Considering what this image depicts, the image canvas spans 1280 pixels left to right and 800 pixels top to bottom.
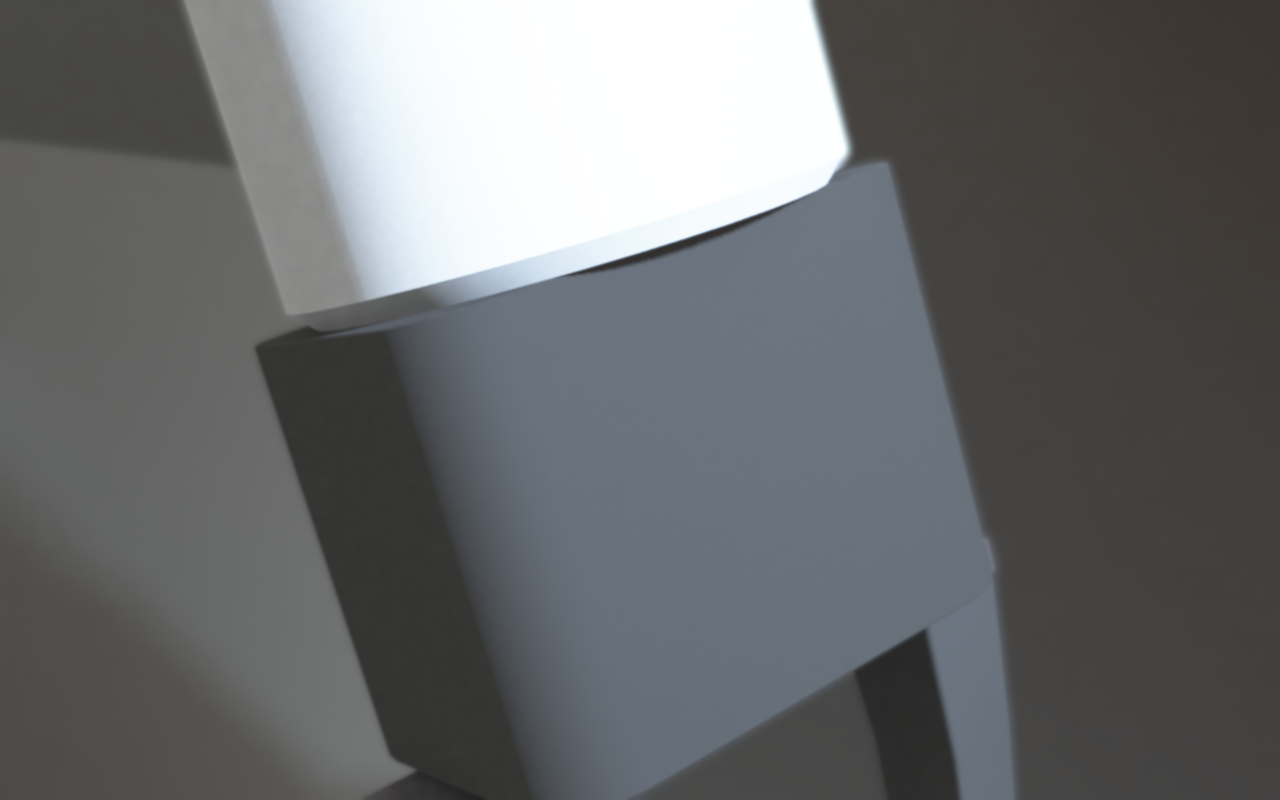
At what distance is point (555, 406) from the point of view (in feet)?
0.542

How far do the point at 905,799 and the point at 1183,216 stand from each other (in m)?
2.563

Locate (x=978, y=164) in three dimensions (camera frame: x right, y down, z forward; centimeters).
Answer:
(62.0, -43.1, 279.0)

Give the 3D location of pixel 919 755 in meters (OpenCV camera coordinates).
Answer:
(0.042, 0.054, 0.231)

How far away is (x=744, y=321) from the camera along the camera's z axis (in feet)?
0.590

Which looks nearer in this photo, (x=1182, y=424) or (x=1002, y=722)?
(x=1002, y=722)

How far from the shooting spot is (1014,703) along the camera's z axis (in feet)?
5.515

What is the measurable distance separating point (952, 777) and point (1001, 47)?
3216 mm

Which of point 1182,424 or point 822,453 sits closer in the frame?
point 822,453

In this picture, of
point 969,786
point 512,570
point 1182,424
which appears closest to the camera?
point 512,570

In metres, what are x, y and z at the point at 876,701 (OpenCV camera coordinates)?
(0.036, 0.047, 0.235)

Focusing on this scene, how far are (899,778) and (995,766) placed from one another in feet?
0.050

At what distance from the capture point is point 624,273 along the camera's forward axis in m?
0.171

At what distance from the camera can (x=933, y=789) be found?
23.0 cm

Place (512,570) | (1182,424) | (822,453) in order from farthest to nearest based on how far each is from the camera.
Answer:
(1182,424)
(822,453)
(512,570)

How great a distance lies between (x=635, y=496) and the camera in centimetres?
17.1

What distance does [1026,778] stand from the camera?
1593mm

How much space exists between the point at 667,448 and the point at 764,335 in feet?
0.064

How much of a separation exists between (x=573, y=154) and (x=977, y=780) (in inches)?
4.73

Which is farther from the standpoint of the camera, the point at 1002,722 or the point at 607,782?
the point at 1002,722

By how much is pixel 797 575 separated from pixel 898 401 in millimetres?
27

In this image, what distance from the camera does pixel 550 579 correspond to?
0.543ft

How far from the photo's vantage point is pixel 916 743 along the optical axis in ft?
0.756
